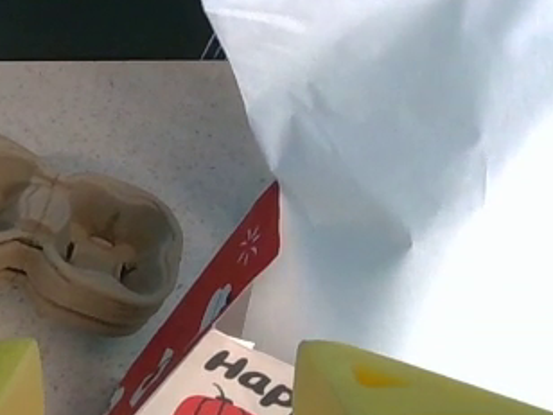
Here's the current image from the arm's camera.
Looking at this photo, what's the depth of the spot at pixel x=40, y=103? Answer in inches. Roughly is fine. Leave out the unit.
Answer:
26
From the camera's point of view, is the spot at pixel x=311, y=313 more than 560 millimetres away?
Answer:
nope
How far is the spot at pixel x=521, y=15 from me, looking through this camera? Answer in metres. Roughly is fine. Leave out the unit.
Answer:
0.24
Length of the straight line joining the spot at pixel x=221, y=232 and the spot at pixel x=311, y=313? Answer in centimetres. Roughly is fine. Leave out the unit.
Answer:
39
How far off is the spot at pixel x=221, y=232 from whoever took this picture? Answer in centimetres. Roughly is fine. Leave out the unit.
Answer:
68
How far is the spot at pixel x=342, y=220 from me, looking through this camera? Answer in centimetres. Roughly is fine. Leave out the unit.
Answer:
29
